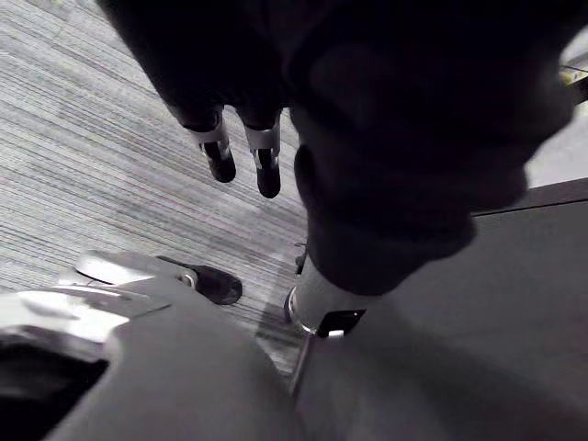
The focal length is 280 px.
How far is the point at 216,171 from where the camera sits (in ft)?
0.697

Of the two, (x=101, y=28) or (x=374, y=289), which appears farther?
(x=101, y=28)

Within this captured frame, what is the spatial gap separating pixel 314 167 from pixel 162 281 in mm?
173

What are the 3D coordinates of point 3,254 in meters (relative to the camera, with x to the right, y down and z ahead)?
(-0.499, 0.041, 0.456)

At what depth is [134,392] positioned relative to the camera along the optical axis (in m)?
0.081

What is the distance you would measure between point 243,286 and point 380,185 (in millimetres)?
561

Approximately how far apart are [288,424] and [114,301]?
99mm

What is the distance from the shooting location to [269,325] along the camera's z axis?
1.980 ft

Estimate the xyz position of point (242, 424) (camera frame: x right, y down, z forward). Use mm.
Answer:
(-20, 65, 92)

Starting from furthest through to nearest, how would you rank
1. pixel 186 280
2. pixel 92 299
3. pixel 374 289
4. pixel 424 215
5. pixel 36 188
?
1. pixel 36 188
2. pixel 186 280
3. pixel 92 299
4. pixel 374 289
5. pixel 424 215

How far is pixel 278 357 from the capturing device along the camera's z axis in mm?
606

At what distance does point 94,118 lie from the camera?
511 millimetres

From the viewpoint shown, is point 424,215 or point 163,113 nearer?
point 424,215

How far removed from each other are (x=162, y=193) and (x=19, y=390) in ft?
1.564

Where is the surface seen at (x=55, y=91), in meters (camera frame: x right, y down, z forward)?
(-0.443, -0.249, 0.493)

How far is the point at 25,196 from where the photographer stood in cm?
47.0

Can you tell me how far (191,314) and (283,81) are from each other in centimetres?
12.2

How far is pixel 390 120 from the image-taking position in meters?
0.051

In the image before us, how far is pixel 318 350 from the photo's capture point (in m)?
0.349

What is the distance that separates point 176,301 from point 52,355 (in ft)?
0.181

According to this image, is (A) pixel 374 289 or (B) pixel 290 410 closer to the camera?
(A) pixel 374 289

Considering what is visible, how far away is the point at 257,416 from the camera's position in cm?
9.9

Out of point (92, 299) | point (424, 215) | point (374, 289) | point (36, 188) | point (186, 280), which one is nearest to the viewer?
point (424, 215)
